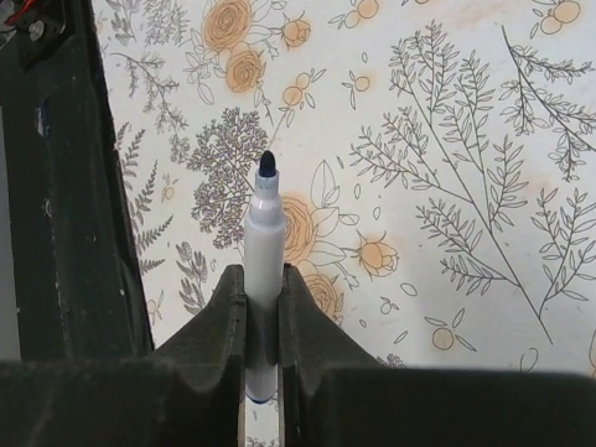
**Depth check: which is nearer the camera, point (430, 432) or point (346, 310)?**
point (430, 432)

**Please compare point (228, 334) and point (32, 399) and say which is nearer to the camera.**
point (32, 399)

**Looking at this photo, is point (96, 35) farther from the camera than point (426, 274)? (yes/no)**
yes

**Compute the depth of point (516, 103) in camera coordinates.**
0.215 m

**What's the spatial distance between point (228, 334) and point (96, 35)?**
0.370 m

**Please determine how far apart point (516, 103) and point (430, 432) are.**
0.212 m

